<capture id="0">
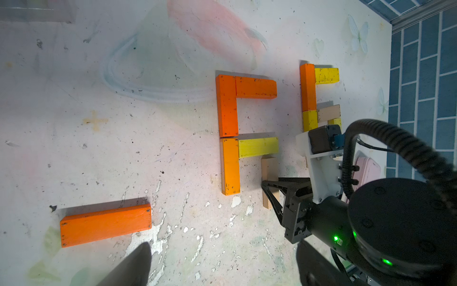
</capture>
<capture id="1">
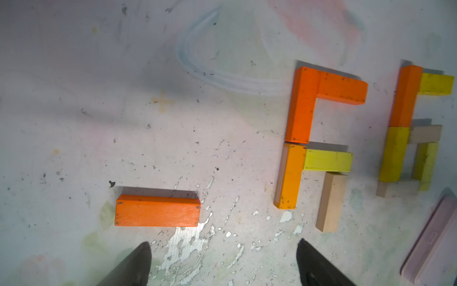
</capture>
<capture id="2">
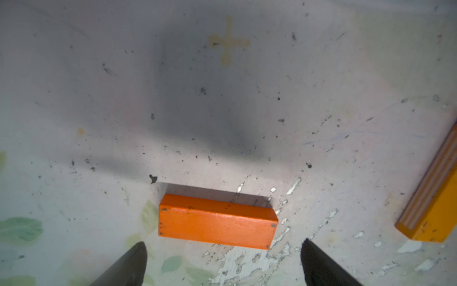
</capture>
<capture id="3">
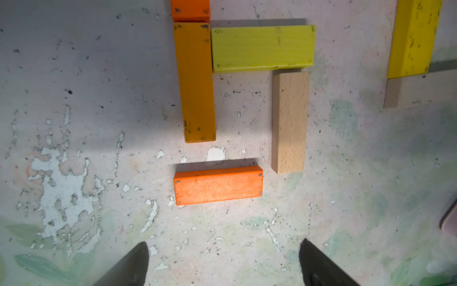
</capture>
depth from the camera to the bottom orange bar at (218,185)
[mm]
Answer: ~159 mm
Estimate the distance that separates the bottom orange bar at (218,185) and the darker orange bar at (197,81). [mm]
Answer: ~91 mm
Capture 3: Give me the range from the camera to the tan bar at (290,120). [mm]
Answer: ~152 mm
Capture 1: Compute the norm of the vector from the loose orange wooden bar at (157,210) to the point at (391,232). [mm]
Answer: ~452 mm
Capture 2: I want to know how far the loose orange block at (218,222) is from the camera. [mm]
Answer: ~120 mm
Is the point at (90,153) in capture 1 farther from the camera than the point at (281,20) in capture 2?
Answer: Yes
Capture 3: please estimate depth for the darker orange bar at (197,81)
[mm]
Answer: ~132 mm
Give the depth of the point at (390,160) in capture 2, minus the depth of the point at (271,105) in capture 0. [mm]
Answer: -191 mm
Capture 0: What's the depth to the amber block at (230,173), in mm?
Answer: ~260 mm
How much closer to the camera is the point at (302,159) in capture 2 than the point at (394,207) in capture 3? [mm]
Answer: 99 mm
